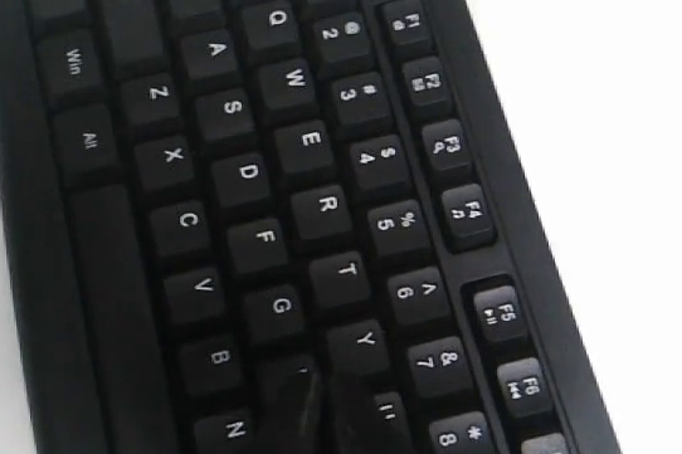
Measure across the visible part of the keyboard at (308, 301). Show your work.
Actual size ≈ 14.6 cm
Edges: (15, 301), (566, 301)
Apparent size = 566 − 15 = 551 px
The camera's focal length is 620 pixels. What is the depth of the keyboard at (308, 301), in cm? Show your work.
Distance from the camera = focal length × actual size ÷ apparent size = 620 × 14.6 ÷ 551 = 16.4 cm
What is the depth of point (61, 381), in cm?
16.1
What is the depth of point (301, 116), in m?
0.172
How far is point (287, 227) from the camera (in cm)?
16.7
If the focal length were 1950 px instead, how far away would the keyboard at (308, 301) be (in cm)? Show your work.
Distance from the camera = focal length × actual size ÷ apparent size = 1950 × 14.6 ÷ 551 = 51.7 cm
